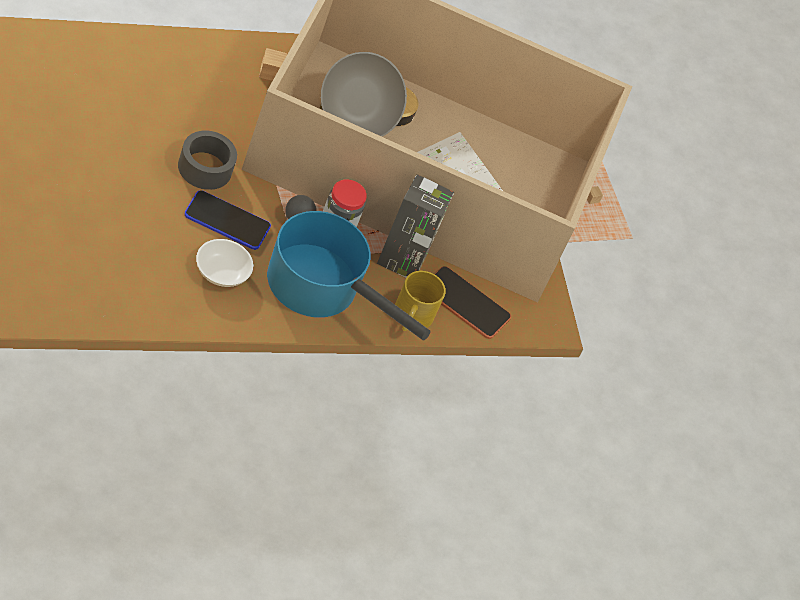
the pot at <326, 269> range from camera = 441 centimeters
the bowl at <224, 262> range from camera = 436 centimeters
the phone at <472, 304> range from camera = 445 centimeters
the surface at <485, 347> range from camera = 441 centimeters
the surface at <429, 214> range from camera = 432 centimeters
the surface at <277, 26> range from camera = 605 centimeters
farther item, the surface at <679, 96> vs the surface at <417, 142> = the surface at <679, 96>
